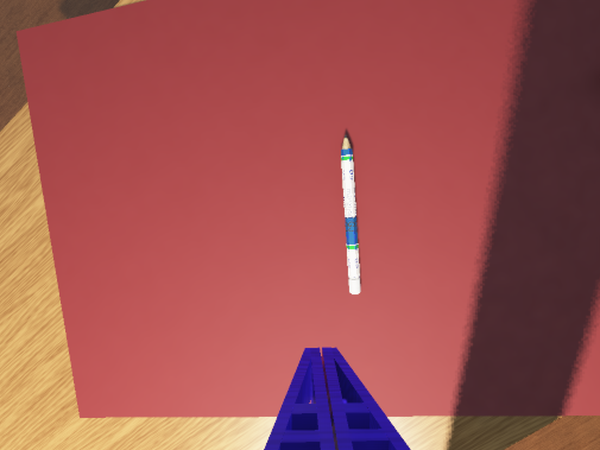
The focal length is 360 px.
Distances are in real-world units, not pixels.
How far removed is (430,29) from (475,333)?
24.2 centimetres

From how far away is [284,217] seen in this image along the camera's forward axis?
1.012ft

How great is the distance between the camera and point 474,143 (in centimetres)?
27.8

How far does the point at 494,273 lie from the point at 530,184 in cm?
7.3

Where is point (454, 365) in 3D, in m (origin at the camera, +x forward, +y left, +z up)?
(0.295, -0.127, -0.115)

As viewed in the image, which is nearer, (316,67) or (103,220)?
(316,67)

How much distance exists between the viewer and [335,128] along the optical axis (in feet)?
0.966

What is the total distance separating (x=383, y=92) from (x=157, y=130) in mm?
199

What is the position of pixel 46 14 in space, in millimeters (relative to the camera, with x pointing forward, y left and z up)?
(1345, 955, 794)

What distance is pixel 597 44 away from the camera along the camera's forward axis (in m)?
0.258

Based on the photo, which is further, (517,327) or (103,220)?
(103,220)

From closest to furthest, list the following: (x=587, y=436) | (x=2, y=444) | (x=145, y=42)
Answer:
(x=145, y=42), (x=2, y=444), (x=587, y=436)

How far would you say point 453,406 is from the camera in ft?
0.979

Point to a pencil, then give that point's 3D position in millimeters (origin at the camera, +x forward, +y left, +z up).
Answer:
(351, 216), at (290, -41, 7)

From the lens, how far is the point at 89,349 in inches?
13.91

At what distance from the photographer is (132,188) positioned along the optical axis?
330mm

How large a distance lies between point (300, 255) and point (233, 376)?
0.428 feet

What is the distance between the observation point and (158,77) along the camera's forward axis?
0.316m
